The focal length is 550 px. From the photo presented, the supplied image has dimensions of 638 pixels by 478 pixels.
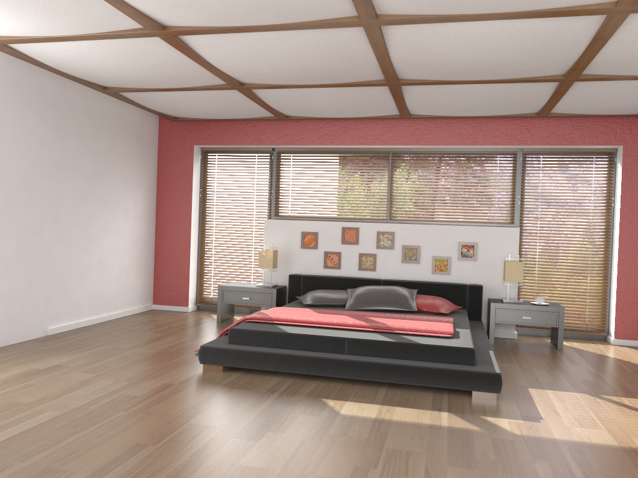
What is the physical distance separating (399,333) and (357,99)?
2.27 meters

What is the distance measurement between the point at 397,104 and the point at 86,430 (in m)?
3.98

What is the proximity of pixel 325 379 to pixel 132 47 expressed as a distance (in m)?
2.79

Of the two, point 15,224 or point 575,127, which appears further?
point 575,127

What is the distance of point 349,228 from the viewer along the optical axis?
6376 millimetres

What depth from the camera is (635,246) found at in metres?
5.78

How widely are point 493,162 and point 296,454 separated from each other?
459cm

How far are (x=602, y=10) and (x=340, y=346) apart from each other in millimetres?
2694

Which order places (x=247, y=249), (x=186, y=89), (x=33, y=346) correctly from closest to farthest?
1. (x=33, y=346)
2. (x=186, y=89)
3. (x=247, y=249)

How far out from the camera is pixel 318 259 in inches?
255

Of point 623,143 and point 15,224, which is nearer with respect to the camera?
point 15,224

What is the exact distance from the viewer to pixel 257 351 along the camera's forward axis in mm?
4072

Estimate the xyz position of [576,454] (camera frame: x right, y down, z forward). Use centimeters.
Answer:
(131, 110, 281)

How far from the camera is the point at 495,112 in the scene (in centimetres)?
558

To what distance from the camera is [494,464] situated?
8.70ft

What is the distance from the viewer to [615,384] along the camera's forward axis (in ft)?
13.8

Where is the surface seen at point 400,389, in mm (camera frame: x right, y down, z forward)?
(568, 1055, 3857)

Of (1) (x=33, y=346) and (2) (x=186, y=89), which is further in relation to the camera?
(2) (x=186, y=89)

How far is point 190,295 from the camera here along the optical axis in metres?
7.02

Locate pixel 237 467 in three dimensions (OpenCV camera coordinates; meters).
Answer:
(-0.37, 1.04, 2.52)

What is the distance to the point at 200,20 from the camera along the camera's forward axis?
135 inches

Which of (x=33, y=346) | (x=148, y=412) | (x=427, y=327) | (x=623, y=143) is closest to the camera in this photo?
(x=148, y=412)

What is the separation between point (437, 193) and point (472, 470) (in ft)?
13.8
